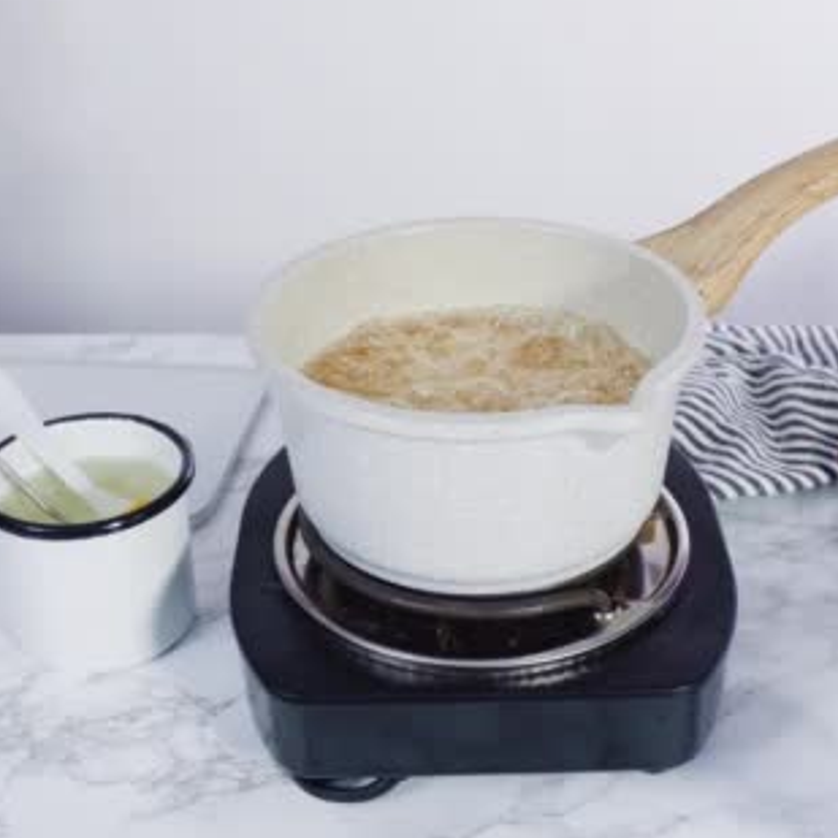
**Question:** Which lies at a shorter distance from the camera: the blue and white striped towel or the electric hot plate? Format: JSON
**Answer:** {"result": "electric hot plate"}

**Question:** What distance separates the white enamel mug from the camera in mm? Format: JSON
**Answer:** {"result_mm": 854}

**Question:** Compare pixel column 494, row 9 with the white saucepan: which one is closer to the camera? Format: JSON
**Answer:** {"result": "white saucepan"}

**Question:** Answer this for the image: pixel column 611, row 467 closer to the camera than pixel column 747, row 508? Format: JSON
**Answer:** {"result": true}

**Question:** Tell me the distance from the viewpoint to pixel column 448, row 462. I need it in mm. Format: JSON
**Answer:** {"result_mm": 755}

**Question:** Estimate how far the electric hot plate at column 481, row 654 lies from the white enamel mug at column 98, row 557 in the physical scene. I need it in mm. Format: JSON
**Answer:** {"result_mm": 170}

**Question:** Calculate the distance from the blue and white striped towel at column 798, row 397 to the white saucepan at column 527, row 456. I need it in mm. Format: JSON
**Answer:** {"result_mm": 319}

